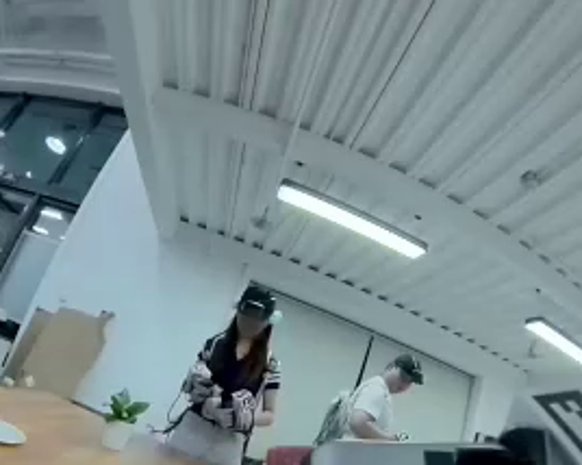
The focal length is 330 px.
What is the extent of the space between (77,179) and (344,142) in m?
4.278

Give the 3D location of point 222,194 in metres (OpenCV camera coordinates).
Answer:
(-0.688, -0.406, 3.441)

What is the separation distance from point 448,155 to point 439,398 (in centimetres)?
338.5

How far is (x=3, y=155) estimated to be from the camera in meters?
4.627

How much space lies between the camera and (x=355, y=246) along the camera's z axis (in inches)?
139.39

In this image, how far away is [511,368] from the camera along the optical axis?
441.0cm

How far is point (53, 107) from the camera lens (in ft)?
17.467

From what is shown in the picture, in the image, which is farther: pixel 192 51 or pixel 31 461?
pixel 192 51

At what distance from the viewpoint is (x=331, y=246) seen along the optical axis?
3692 mm

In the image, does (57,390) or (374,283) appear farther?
(374,283)

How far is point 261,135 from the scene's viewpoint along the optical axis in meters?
2.431

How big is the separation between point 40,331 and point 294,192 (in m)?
3.280

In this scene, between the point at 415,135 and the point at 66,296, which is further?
the point at 66,296

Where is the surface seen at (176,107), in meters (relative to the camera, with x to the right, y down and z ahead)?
(-0.797, -0.959, 2.418)

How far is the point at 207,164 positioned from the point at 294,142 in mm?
998

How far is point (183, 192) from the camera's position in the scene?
11.793 ft

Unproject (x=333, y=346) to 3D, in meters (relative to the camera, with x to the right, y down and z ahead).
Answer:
(0.572, 1.408, 4.029)

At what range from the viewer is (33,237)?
13.166 ft

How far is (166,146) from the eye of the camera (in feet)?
9.507

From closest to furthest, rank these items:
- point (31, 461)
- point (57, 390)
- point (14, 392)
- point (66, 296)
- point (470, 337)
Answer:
1. point (31, 461)
2. point (14, 392)
3. point (57, 390)
4. point (66, 296)
5. point (470, 337)

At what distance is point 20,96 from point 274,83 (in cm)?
608.8

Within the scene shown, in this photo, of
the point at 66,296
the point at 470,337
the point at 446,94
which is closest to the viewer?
the point at 446,94

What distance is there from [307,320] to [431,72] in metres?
3.039
